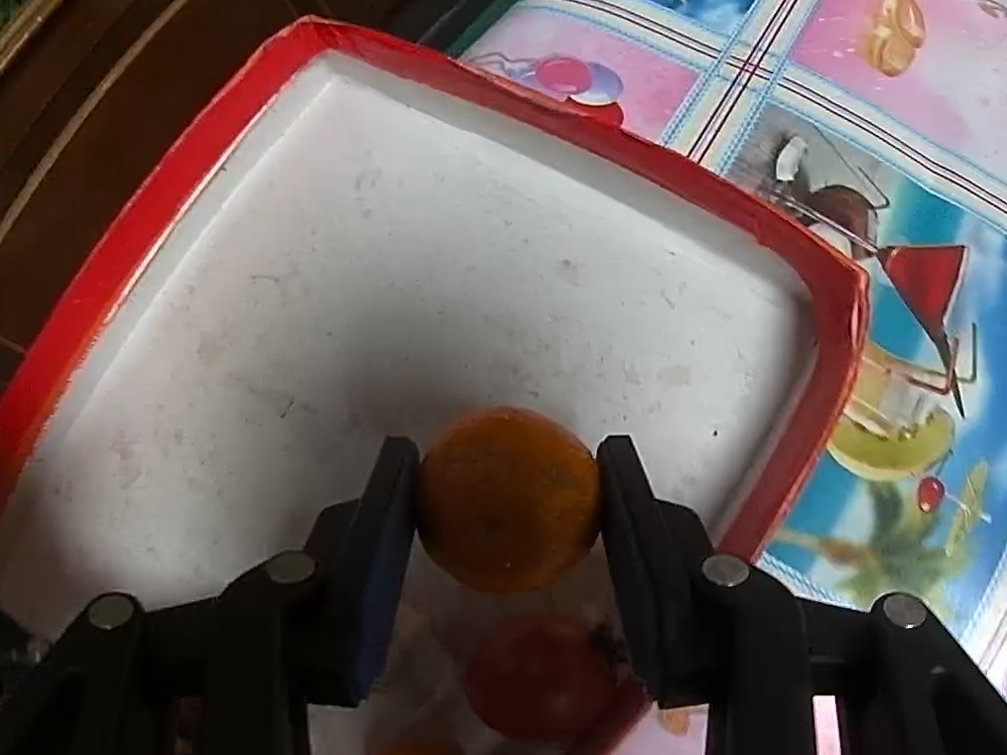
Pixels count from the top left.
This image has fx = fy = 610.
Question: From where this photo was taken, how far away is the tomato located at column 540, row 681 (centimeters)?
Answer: 10.8 centimeters

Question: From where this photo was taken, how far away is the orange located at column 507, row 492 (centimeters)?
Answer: 10.3 centimeters

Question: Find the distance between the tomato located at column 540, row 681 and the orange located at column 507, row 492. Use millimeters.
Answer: 45 millimeters

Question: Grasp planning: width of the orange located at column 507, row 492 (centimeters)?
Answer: 3.3 centimeters

